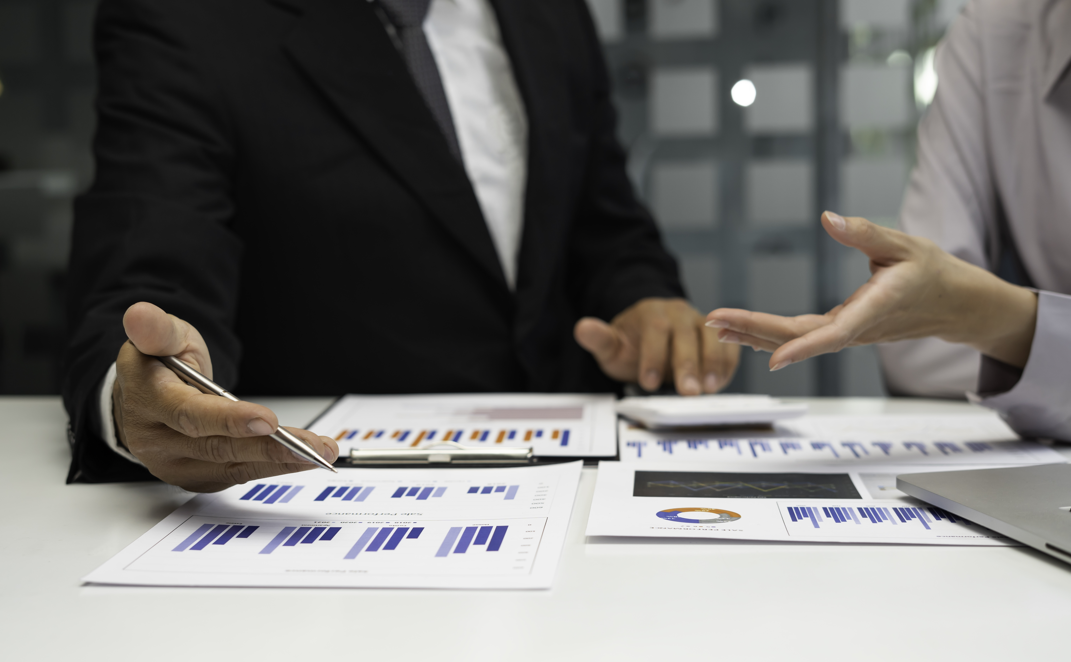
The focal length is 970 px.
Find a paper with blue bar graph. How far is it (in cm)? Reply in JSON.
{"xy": [363, 530], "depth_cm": 52.2}
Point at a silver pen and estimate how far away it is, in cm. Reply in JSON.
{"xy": [225, 393], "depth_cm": 54.8}
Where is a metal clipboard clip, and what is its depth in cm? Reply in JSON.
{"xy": [441, 454], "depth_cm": 64.6}
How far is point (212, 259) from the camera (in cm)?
82.0
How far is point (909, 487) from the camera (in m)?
0.558
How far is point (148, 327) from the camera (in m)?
0.538
